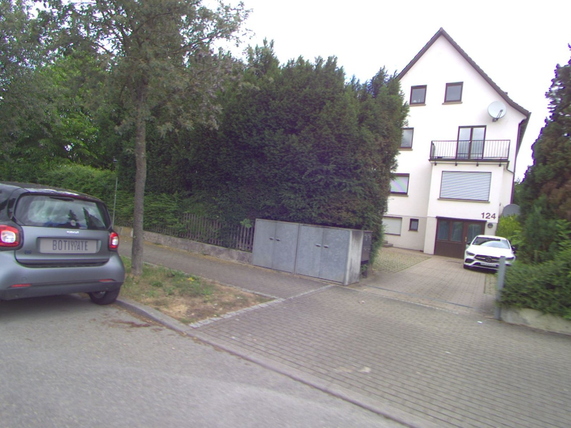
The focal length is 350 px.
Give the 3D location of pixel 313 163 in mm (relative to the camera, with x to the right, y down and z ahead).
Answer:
(686, -1208, 8730)

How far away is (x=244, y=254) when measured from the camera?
31.6 feet

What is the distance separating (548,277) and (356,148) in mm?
4783

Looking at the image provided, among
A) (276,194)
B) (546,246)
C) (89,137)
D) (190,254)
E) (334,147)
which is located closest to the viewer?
(546,246)

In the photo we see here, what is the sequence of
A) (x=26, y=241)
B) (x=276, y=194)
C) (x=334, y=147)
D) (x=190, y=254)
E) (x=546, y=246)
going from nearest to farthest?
(x=26, y=241), (x=546, y=246), (x=334, y=147), (x=276, y=194), (x=190, y=254)

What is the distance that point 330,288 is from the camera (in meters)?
7.66

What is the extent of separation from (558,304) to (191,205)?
9.39 metres

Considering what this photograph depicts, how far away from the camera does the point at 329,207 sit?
8.79 m

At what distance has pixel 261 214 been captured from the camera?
9593 millimetres

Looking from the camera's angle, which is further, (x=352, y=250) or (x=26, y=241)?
(x=352, y=250)

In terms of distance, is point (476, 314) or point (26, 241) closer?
point (26, 241)

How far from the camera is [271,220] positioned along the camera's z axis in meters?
9.52

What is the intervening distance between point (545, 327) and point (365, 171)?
483 centimetres

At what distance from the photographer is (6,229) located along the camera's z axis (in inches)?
165

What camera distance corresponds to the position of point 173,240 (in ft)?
37.1

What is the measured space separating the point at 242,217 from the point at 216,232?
1.08 m

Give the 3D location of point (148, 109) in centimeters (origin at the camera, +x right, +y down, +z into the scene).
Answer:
(-254, -186, 669)

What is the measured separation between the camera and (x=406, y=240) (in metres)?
21.6

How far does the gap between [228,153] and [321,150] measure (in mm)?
2727

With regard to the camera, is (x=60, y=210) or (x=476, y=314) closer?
(x=60, y=210)

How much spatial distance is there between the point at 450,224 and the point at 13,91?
20.4 m

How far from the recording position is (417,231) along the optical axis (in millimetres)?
21335

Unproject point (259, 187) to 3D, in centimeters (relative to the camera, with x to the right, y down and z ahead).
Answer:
(-69, -69, 958)
